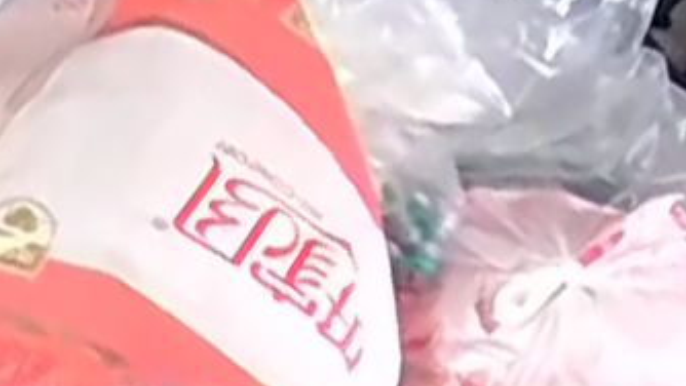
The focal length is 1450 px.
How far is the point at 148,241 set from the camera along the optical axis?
2.036 ft

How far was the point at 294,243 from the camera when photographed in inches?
25.70

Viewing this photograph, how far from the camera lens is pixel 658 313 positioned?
0.801 m

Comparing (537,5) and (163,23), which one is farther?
(537,5)

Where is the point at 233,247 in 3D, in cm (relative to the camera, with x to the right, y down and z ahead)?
(-4.8, 2.4, 63.7)

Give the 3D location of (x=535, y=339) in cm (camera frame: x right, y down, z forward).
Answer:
(10.3, 7.9, 77.3)

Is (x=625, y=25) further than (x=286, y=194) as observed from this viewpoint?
Yes

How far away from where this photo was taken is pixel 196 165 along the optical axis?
0.656m

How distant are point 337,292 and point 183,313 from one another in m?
0.080

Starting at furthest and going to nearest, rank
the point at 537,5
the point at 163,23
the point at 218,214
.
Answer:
the point at 537,5 > the point at 163,23 > the point at 218,214

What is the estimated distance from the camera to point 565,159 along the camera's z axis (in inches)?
43.65

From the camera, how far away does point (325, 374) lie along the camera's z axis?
0.633 metres

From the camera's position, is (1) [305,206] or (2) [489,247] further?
(2) [489,247]

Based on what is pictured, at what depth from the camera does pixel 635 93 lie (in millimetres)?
1112

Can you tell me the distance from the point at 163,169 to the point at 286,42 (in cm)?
11.1

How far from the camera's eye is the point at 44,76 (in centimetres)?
68.2

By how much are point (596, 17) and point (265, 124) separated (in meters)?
0.469

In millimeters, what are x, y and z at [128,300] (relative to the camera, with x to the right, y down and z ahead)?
(-91, 46, 618)

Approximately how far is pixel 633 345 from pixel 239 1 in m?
0.281

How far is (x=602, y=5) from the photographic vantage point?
1076mm

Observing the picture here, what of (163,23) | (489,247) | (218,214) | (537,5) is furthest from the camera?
(537,5)

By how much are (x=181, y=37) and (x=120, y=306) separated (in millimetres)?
147
